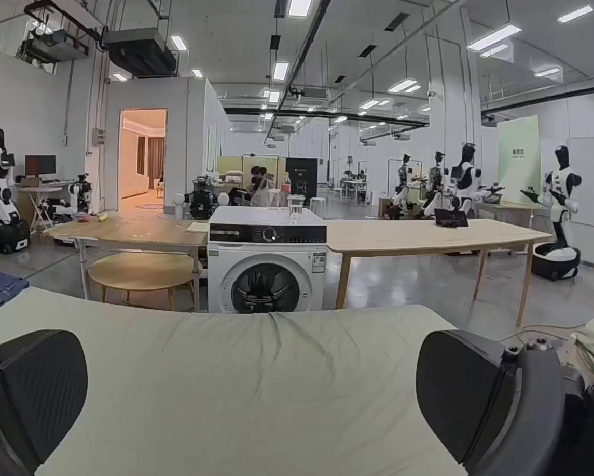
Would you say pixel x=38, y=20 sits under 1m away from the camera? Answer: no
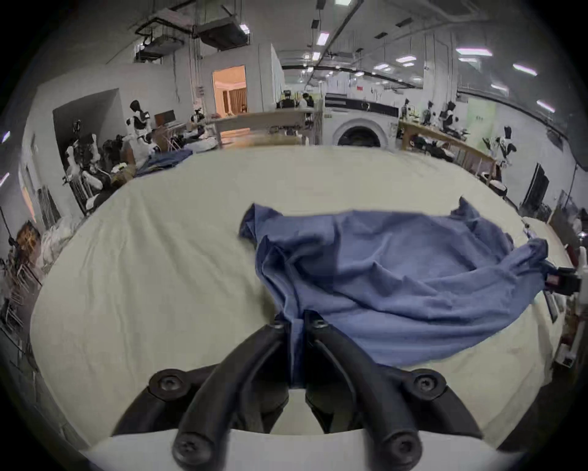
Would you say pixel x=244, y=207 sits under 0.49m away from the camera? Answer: yes
